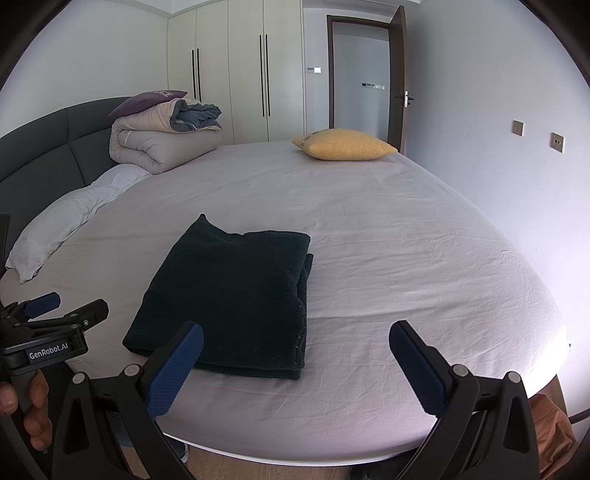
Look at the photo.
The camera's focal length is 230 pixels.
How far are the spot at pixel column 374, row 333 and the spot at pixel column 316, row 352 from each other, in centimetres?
7.5 cm
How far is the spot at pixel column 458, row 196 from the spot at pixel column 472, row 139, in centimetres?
128.1 cm
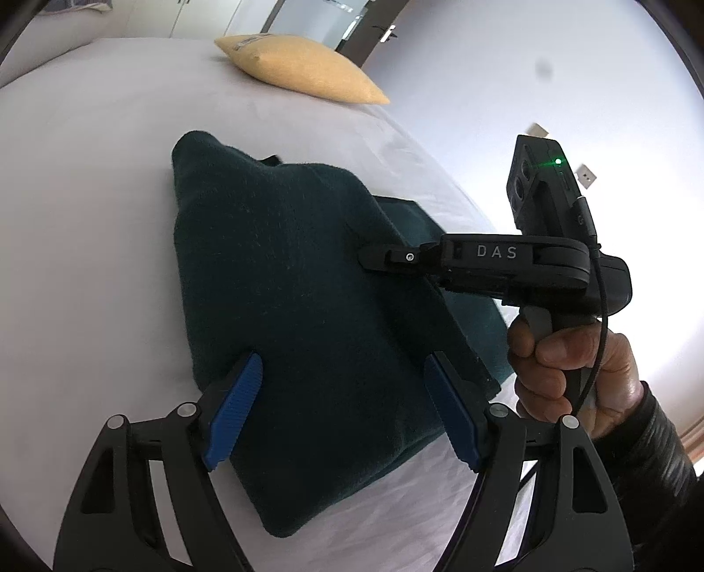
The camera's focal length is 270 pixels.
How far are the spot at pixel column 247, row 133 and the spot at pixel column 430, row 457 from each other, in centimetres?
44.7 cm
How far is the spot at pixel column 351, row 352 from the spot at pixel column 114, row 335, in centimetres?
15.5 cm
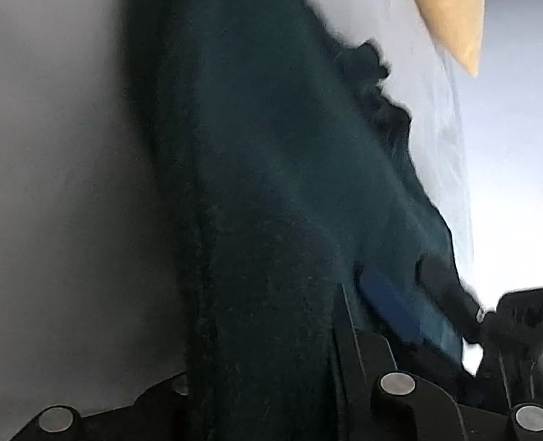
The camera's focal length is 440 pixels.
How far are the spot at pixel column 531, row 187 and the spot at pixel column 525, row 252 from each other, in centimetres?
28.9 cm
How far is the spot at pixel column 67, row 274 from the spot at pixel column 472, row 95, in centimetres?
214.4 cm
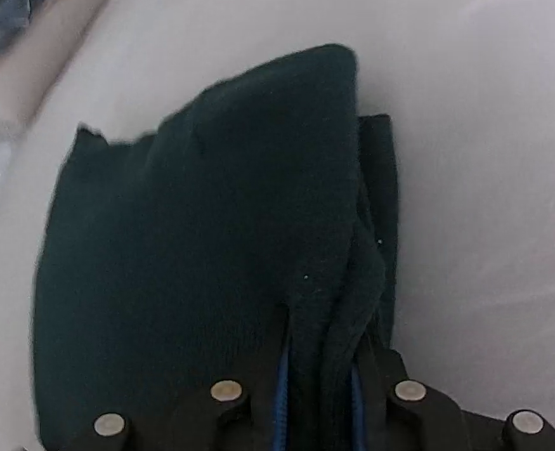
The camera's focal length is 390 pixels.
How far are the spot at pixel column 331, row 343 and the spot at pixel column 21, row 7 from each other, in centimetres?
128.9 cm
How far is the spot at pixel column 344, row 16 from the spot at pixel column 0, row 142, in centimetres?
131.5 cm
